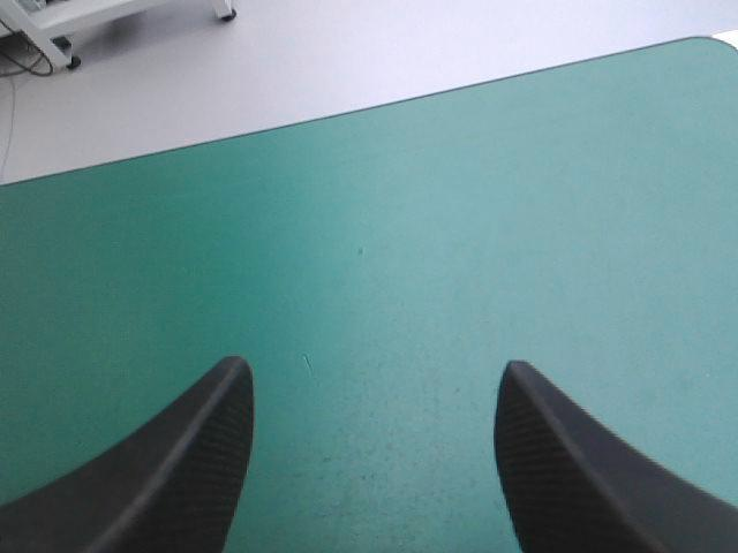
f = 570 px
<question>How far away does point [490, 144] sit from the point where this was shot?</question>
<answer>45.6 cm, roughly.</answer>
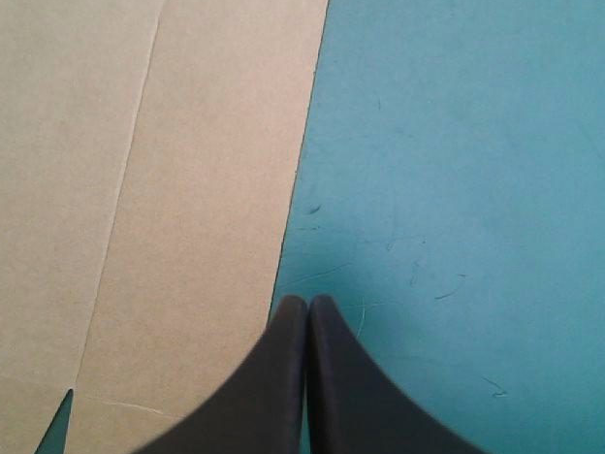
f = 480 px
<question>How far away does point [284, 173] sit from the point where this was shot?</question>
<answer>27.0 cm, roughly.</answer>
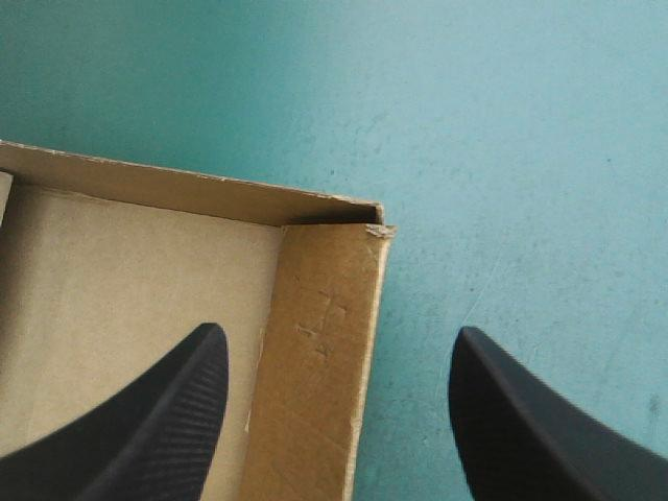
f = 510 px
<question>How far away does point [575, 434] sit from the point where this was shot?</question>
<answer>7.7 cm, roughly.</answer>
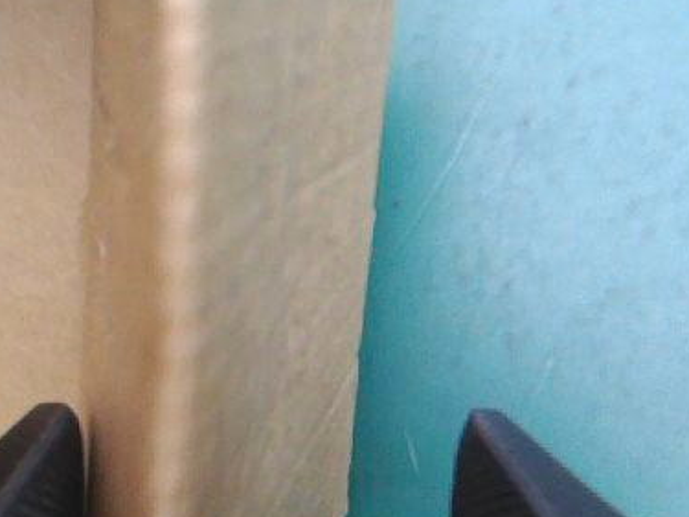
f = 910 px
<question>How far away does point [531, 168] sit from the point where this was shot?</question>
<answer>21.1 cm, roughly.</answer>
